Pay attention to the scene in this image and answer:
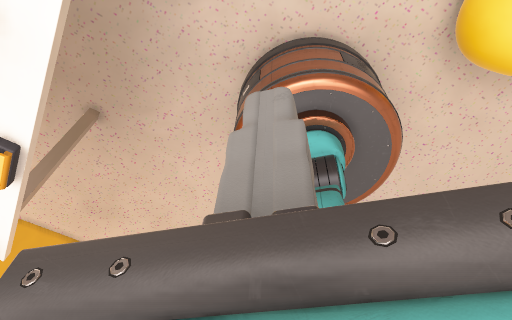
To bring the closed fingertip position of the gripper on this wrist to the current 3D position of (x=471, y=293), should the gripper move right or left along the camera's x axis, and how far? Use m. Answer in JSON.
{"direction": "right", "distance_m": 0.024}

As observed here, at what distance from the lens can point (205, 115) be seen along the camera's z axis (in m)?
1.609

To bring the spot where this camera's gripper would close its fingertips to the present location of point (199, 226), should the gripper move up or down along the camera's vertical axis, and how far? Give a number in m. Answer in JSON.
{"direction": "down", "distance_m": 0.037}

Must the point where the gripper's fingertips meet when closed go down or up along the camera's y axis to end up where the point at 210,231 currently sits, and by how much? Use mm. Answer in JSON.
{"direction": "down", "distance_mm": 37}

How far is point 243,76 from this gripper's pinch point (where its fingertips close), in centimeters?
137.7

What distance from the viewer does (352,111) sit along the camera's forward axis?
1.069 meters

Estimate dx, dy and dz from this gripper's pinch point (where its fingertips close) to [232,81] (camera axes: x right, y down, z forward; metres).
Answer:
(-0.112, -0.326, 1.348)

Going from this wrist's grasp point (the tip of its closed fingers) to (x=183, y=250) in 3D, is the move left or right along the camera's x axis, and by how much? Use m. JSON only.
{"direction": "left", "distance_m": 0.022}

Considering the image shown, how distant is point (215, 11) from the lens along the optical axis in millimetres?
1326

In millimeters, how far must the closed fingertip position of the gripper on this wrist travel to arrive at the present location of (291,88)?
912

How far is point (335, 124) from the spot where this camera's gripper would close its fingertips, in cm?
93.0

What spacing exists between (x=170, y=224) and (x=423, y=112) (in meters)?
1.530

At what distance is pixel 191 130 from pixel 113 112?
0.378m

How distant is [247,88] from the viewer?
125.0 centimetres

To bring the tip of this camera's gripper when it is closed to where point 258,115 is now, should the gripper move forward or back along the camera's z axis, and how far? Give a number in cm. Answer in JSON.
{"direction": "back", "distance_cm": 2.2}

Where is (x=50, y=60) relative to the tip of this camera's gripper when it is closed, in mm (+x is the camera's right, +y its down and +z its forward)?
(-411, -173, 512)

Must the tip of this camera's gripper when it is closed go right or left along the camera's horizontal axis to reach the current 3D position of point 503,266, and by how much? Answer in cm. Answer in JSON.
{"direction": "right", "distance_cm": 2.9}

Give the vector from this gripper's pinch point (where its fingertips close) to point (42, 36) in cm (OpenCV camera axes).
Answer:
(-40.4, -20.7, 47.8)

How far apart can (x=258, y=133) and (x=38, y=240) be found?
2437mm

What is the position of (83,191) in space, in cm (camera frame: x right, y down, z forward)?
(-99.5, 18.2, 195.0)
